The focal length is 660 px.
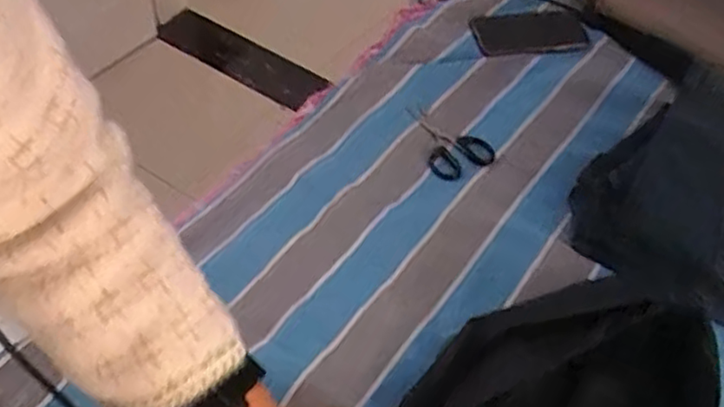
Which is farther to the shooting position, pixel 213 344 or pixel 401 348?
pixel 401 348

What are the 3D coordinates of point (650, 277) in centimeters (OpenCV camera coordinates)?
(27.7, 7.1, 61.5)

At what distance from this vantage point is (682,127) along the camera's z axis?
2.264 ft

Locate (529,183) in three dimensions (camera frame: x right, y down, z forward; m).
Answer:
(0.189, -0.022, 0.735)

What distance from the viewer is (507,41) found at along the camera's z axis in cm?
88.3

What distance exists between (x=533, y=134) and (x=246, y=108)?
1121 mm

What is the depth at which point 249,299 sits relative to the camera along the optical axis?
60.2 cm

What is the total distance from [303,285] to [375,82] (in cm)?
31.2

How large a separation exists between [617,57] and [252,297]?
60.5 cm

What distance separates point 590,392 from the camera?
0.539 meters

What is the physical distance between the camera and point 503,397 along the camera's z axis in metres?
0.541

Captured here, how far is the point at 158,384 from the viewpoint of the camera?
16.27 inches

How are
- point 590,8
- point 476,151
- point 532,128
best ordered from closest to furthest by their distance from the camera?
point 476,151 → point 532,128 → point 590,8

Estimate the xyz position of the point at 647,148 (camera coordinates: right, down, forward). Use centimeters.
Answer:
(31.4, -6.0, 70.9)

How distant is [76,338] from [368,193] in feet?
1.266

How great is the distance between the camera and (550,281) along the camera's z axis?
0.632 meters

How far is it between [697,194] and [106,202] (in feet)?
1.784

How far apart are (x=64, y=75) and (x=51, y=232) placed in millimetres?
91

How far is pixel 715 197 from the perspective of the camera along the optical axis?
24.74 inches

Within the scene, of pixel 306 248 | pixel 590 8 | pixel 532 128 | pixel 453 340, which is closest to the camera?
pixel 453 340

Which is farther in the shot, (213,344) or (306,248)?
(306,248)

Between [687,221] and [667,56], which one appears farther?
[667,56]

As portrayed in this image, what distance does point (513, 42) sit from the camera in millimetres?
894
